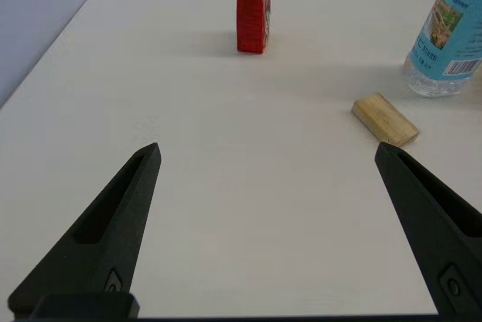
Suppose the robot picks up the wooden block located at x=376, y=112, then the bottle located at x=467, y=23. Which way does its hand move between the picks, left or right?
right

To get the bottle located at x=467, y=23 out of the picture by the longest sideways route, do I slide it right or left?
left

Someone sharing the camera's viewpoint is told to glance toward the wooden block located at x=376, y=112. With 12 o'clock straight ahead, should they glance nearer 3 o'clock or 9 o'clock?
3 o'clock

